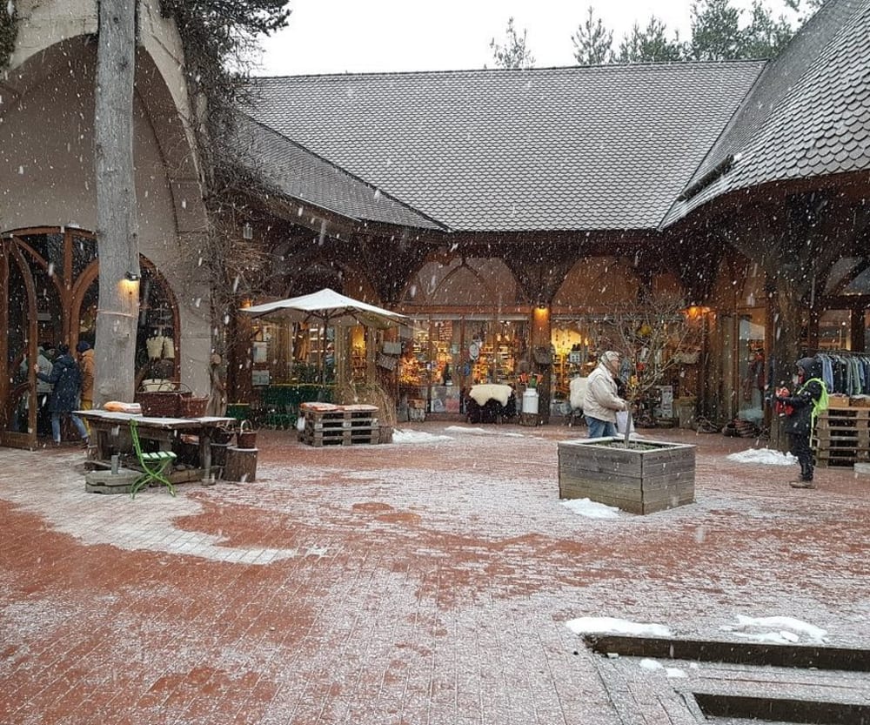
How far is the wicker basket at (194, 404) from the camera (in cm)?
909.4
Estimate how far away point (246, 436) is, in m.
8.465
